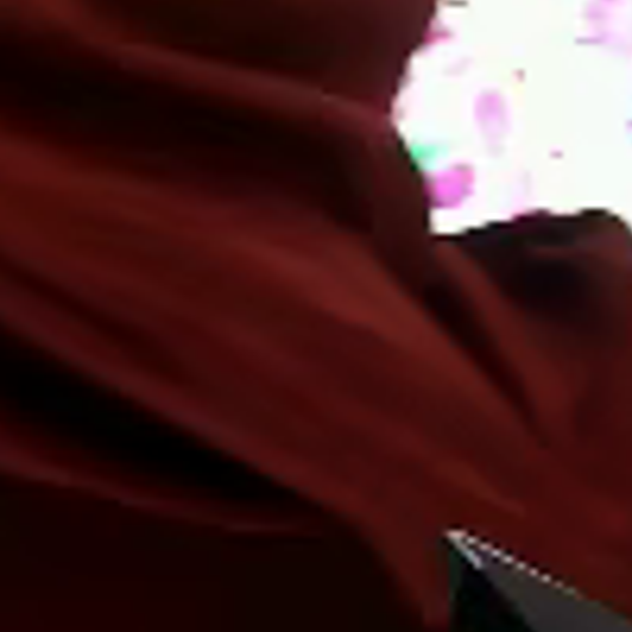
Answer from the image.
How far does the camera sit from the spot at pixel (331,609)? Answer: Approx. 47.1cm.
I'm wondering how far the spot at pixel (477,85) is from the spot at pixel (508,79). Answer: Approx. 1.1cm.
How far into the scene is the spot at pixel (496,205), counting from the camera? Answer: Approx. 50.9cm.
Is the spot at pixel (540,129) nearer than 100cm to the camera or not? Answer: Yes.
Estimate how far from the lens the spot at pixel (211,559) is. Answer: Approx. 47.8cm.
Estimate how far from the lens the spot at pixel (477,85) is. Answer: Approx. 52.1cm.
